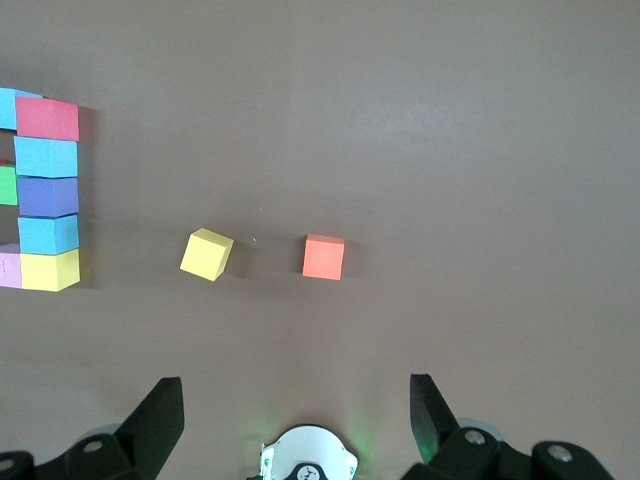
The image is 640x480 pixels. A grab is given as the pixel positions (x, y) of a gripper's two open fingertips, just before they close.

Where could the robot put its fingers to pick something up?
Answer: [[300, 252], [347, 258]]

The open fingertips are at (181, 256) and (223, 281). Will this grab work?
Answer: Yes

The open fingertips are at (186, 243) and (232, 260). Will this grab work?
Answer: Yes

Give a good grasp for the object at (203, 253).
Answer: [[185, 241], [233, 262]]

